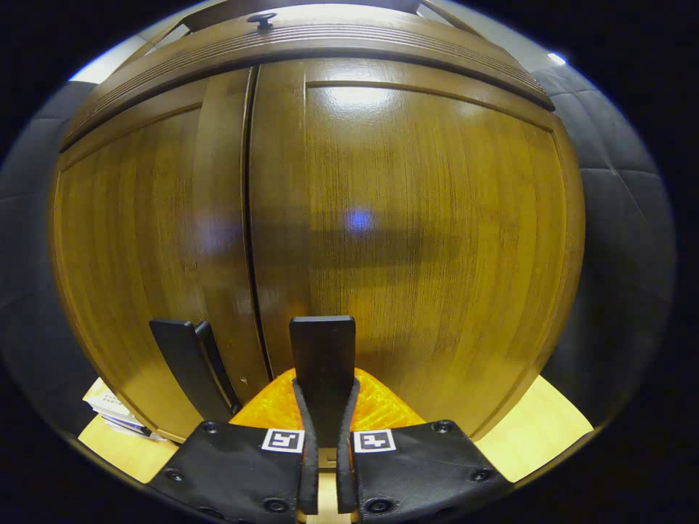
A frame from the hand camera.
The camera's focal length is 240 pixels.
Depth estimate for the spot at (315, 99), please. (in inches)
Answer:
4.0
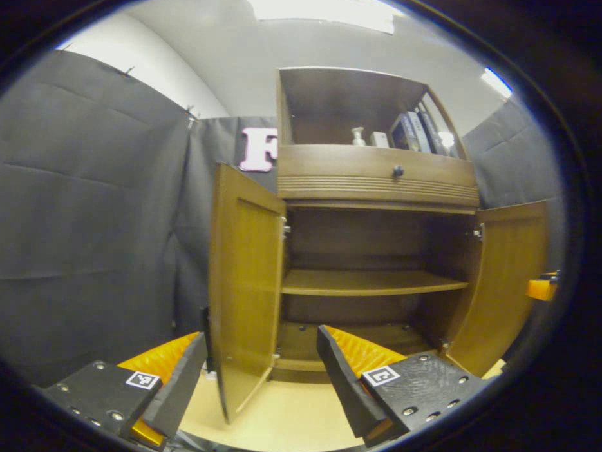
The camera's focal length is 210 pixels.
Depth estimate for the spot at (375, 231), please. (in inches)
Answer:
35.0
